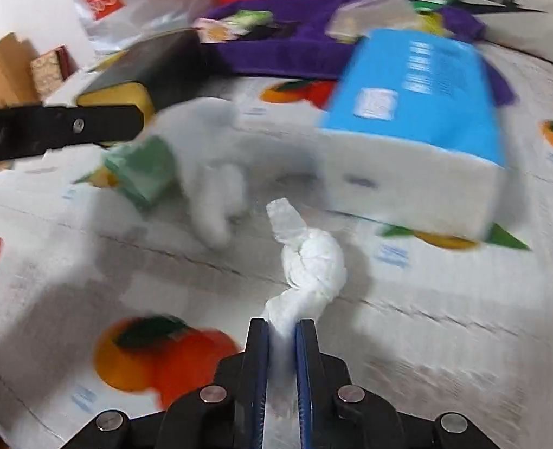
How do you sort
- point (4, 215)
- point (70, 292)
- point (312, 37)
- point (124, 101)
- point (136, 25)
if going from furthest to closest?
point (136, 25) > point (312, 37) > point (4, 215) > point (124, 101) > point (70, 292)

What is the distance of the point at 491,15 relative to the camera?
11.97 inches

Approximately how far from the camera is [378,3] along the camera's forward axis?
29.2 centimetres

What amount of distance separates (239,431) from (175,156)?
16.4cm

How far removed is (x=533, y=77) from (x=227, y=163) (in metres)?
0.349

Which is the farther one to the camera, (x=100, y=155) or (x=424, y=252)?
(x=100, y=155)

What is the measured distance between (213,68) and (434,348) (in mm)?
318

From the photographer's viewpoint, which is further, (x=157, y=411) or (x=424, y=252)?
(x=424, y=252)

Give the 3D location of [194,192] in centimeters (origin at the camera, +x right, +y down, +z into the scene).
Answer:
(-4.6, -1.9, 18.6)

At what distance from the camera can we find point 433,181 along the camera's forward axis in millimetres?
139

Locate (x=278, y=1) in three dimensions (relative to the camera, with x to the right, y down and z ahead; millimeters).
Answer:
(2, -329, 414)

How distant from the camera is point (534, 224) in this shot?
0.506 feet

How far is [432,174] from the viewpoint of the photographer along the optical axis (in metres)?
0.136

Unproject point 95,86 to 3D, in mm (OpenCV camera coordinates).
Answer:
(-150, -116, 233)

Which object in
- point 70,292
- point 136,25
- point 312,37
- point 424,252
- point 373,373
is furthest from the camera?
point 136,25

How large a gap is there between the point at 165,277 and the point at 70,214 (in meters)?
0.120

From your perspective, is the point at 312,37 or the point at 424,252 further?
the point at 312,37

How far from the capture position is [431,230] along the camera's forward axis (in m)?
0.163

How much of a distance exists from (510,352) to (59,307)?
0.812 feet

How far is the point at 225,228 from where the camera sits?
7.14 inches

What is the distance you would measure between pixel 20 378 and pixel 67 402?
0.047 meters

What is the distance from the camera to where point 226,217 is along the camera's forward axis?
18.7 cm

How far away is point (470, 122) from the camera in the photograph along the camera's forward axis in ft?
0.434
